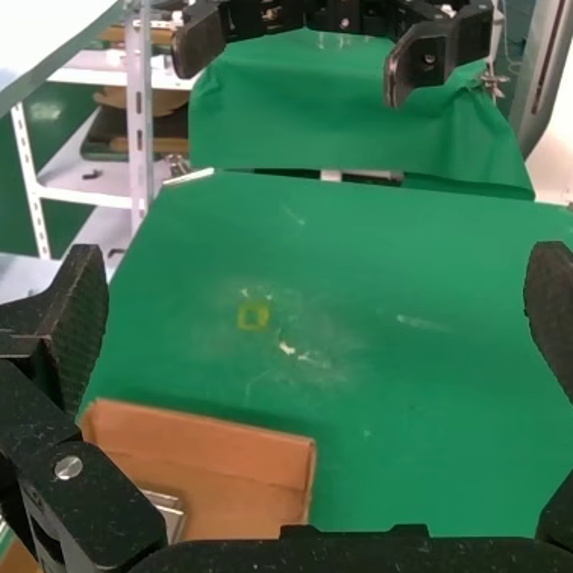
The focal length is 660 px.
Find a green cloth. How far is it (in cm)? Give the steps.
Position in the image: (291, 112)
Edges: (192, 92), (506, 124)
Size in the image = √((506 − 192)² + (124 − 92)²) = 316 px
Real size ≈ 63.6 cm
Depth = focal length × real size ÷ size in the image = 660 × 63.6 ÷ 316 = 132.8 cm
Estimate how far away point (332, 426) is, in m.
0.566
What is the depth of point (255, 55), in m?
1.336
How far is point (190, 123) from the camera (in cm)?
138.7
